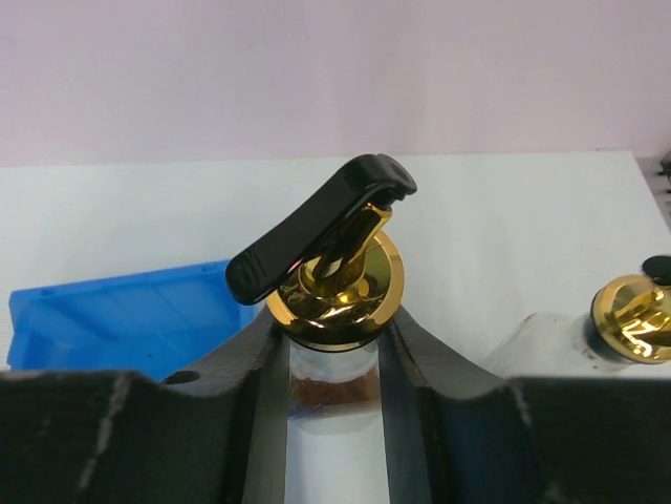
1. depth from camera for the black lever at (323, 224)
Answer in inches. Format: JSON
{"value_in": 3.7}
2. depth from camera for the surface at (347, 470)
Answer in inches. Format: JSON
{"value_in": 2.6}
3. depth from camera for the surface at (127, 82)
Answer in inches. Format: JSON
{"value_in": 17.4}
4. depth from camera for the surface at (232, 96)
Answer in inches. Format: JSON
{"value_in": 18.0}
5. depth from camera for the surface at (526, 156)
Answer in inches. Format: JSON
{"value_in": 20.8}
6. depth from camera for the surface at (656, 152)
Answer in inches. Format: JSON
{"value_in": 20.9}
